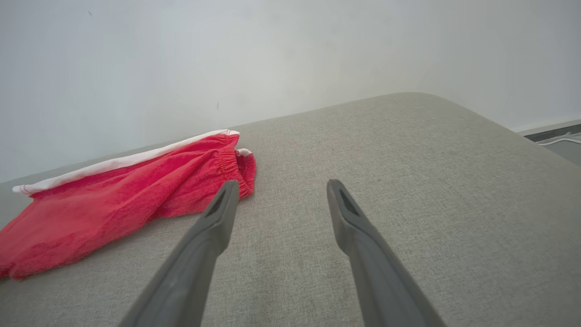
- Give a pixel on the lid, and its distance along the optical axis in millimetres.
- I can't tell, because I don't see any lid.
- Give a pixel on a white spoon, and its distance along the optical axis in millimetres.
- This image doesn't seem to have a white spoon in it.
